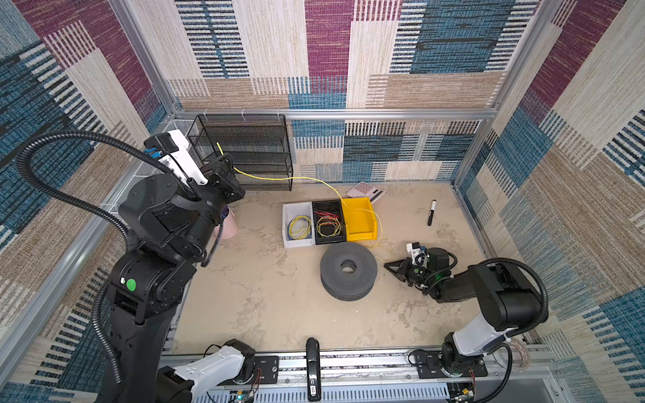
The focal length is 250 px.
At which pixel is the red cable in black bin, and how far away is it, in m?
(326, 214), 1.014 m
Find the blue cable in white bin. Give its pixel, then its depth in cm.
(299, 227), 101.6 cm
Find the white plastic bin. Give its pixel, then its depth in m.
(298, 225), 1.065 m
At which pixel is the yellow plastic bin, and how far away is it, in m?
(358, 228), 1.078 m
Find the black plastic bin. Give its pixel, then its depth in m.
(328, 216), 1.016 m
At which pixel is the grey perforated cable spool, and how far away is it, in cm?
(358, 283), 84.9 cm
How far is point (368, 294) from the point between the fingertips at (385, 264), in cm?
12.2
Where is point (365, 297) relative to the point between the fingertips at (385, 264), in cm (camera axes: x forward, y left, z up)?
-4.3, 7.9, -10.3
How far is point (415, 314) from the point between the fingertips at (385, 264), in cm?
18.7
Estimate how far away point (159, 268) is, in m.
0.320
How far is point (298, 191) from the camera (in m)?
1.226
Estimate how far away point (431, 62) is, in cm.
85.7
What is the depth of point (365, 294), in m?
0.889
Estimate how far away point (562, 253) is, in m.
0.719
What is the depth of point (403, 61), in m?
0.855
